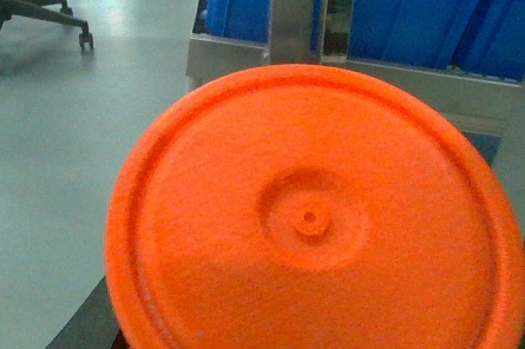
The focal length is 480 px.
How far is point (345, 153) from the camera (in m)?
0.064
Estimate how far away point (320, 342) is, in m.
0.063
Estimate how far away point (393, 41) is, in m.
0.849
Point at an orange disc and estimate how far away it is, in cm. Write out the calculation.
Pixel: (314, 244)
Edges: (106, 235), (519, 235)
Size in pixels = 519 − 106 = 413 px
Physical size ≈ 5.6 cm
Distance = focal length × physical size / size in pixels = 480 × 5.6 / 413 = 6.5 cm
